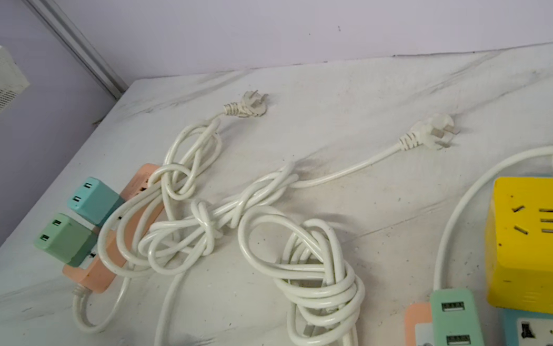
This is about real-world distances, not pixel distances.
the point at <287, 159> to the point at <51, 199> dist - 0.428 meters
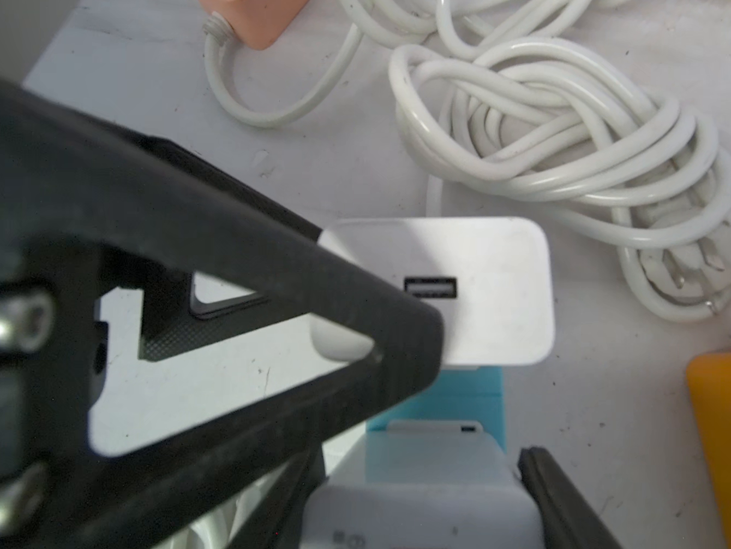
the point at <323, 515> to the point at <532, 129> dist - 0.171 meters
